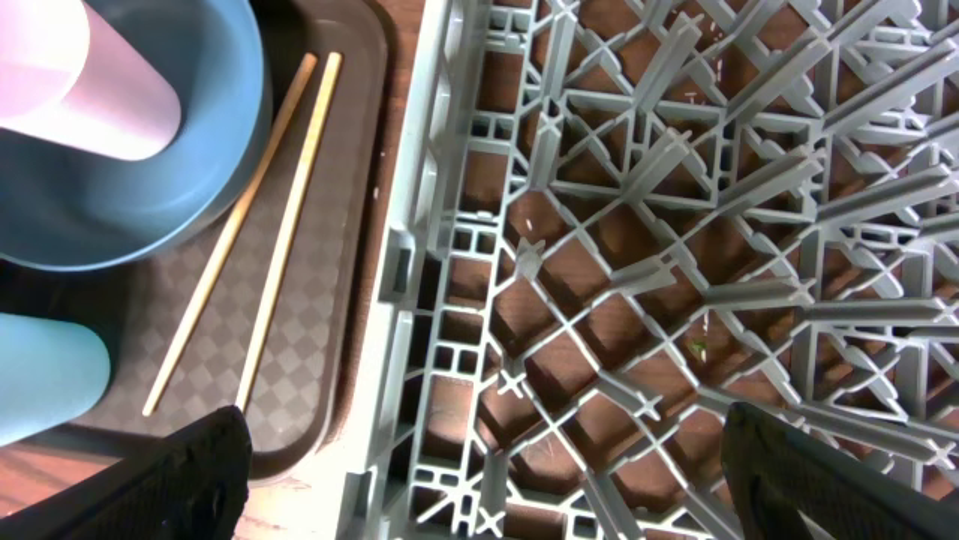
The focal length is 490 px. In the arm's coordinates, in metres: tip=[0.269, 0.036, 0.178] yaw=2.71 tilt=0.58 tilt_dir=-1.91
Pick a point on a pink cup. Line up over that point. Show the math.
Pink cup: pixel (87, 99)
Where the gripper would land: (496, 378)
Error right in the image ≈ -0.195 m
Error up in the image ≈ 0.134 m
Image right, in the arm's axes = (cos(yaw), sin(yaw)) = (cos(2.71), sin(2.71)) = (-0.908, 0.418)
Image up, in the arm's axes = (-sin(yaw), cos(yaw)) = (-0.418, -0.908)
Move = error right × image right + error up × image up = -0.195 × (-0.908, 0.418) + 0.134 × (-0.418, -0.908) = (0.121, -0.203) m
New position = tip + move = (0.269, 0.036) + (0.121, -0.203) = (0.390, -0.167) m
Distance to move = √(0.121² + (-0.203)²) = 0.236 m
Lined up before moving (within 0.02 m)? 0.236 ≥ 0.02, so no
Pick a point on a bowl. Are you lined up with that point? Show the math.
Bowl: pixel (95, 209)
Where the gripper would land: (496, 378)
Error right in the image ≈ -0.252 m
Error up in the image ≈ 0.101 m
Image right, in the arm's axes = (cos(yaw), sin(yaw)) = (cos(2.71), sin(2.71)) = (-0.908, 0.418)
Image up, in the arm's axes = (-sin(yaw), cos(yaw)) = (-0.418, -0.908)
Move = error right × image right + error up × image up = -0.252 × (-0.908, 0.418) + 0.101 × (-0.418, -0.908) = (0.187, -0.197) m
New position = tip + move = (0.269, 0.036) + (0.187, -0.197) = (0.456, -0.161) m
Distance to move = √(0.187² + (-0.197)²) = 0.272 m
Lined up (within 0.02 m)? 0.272 ≥ 0.02, so no
